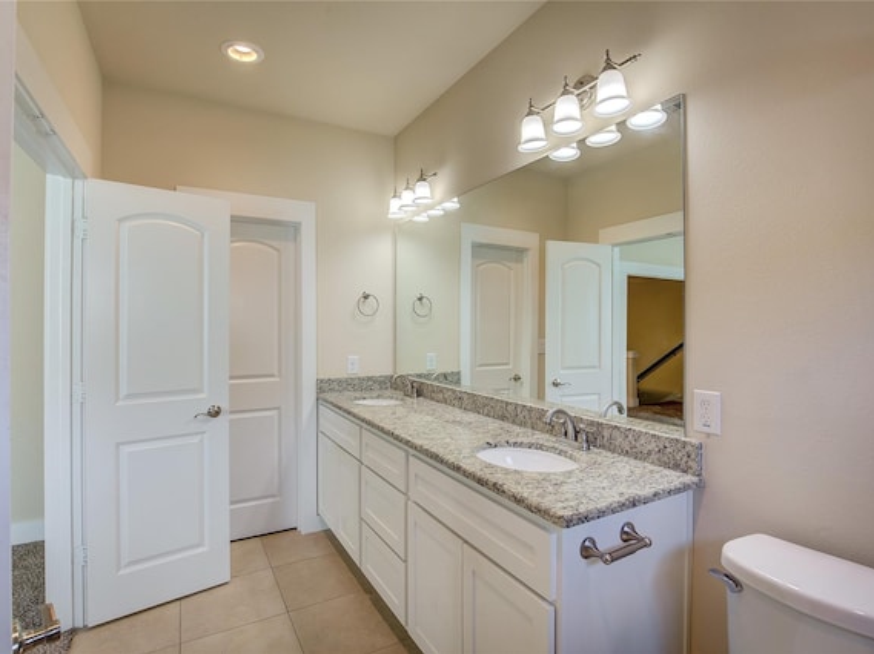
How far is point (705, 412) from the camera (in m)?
1.330
